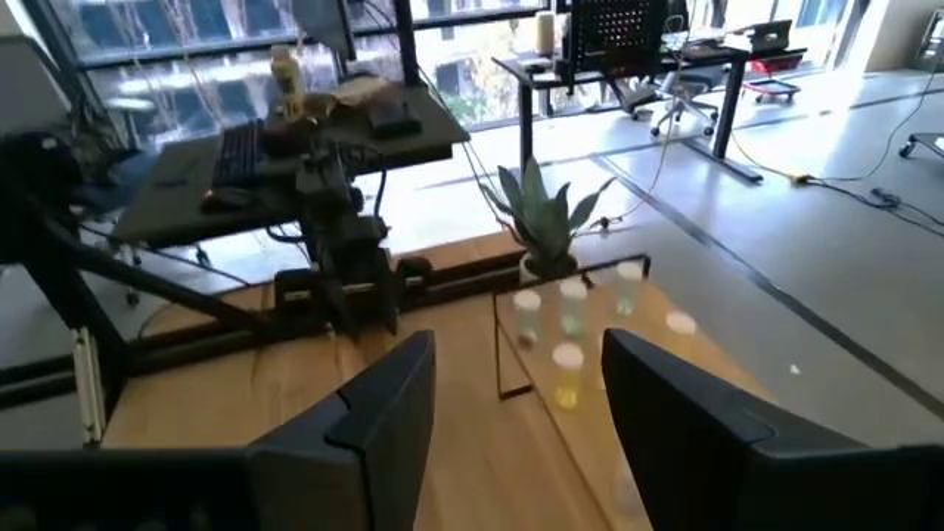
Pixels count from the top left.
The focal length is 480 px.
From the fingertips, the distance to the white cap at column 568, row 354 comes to 0.321 meters.
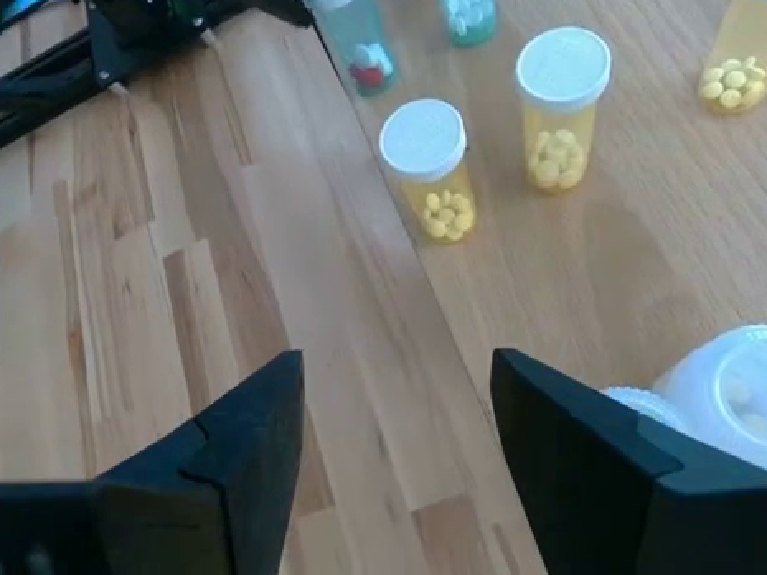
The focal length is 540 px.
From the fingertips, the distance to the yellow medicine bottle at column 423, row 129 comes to 0.086 meters.
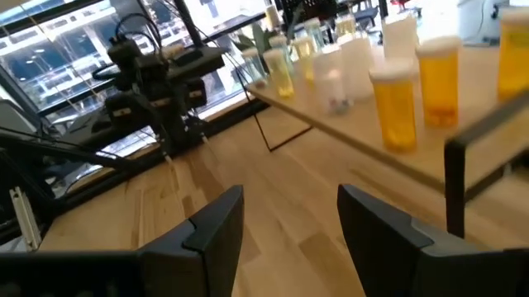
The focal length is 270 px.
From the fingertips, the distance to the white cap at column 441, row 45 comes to 0.154 meters.
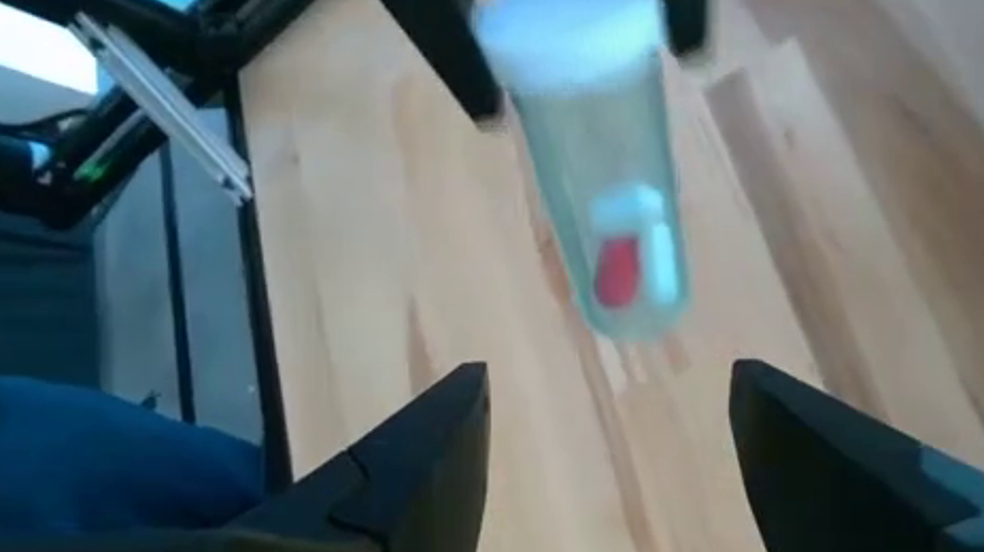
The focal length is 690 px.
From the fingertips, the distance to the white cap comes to 0.058 meters.
